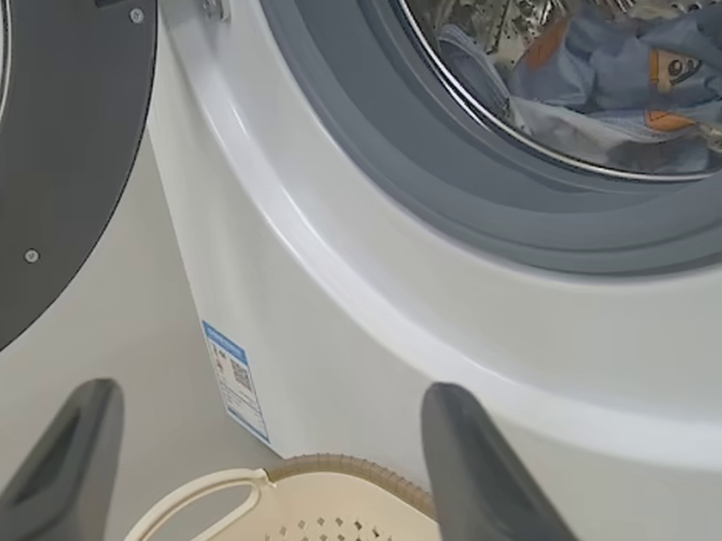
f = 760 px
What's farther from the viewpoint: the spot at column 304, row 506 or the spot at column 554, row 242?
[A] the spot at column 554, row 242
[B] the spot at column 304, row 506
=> [B]
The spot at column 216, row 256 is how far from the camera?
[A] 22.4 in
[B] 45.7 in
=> [A]
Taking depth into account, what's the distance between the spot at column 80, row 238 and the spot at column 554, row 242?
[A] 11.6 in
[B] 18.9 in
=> [A]
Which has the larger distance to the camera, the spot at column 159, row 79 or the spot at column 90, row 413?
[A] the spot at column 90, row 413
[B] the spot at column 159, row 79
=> [B]
